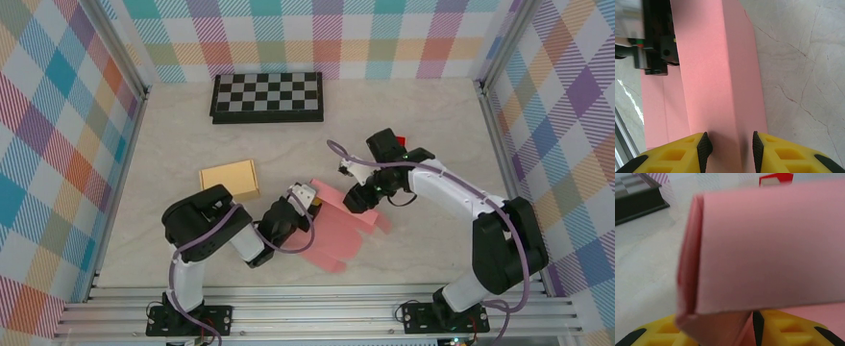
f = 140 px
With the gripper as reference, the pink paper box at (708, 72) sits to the left.
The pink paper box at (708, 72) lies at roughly 10.2 centimetres from the camera.
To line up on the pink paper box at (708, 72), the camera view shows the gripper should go up.
